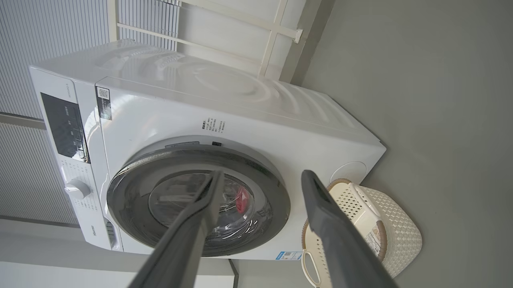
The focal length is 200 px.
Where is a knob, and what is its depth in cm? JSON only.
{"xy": [75, 189], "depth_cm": 49.2}
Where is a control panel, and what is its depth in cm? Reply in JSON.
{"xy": [63, 123], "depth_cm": 40.8}
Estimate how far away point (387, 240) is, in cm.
36.4
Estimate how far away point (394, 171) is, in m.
0.53
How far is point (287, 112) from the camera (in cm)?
54.3
